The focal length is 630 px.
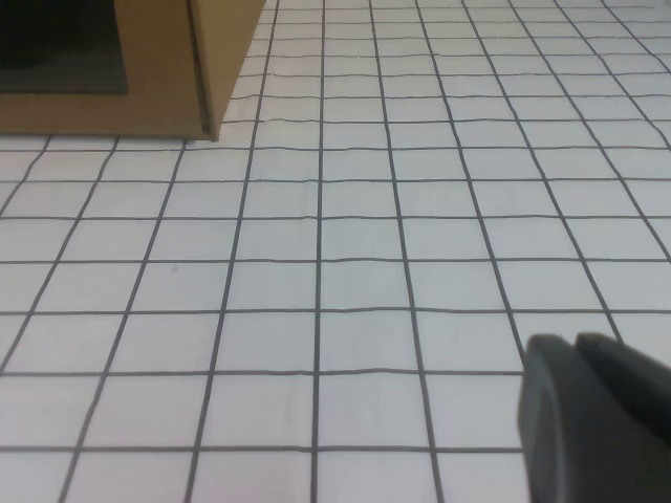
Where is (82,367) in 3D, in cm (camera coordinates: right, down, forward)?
(-11.3, 5.0, 29.5)

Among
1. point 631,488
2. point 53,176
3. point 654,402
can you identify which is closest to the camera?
point 631,488

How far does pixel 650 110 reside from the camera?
0.481m

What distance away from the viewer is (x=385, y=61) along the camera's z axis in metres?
0.555

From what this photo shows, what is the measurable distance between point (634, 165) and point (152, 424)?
0.344 meters

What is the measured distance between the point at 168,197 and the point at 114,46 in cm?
10.3

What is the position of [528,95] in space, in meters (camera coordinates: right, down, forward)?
(0.159, -0.128, 0.501)

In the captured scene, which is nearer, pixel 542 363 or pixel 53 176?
pixel 542 363

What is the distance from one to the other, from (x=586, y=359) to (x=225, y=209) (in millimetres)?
310

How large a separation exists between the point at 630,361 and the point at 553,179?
0.332 meters

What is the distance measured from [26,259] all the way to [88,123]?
0.130m

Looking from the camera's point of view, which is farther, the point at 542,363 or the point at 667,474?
the point at 542,363

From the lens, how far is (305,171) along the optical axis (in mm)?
421

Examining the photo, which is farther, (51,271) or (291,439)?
(51,271)

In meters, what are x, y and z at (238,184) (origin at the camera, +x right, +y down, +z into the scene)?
(-0.057, -0.048, 0.409)

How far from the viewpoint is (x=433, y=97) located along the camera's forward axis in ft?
1.643

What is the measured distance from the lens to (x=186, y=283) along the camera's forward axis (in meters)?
0.338

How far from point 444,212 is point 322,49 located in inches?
10.23

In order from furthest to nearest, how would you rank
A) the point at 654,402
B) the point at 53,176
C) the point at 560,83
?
the point at 560,83 → the point at 53,176 → the point at 654,402

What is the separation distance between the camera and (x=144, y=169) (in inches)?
16.69

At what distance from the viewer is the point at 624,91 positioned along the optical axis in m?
0.505

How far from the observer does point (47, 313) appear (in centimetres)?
32.2

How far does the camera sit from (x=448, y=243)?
36.2 centimetres
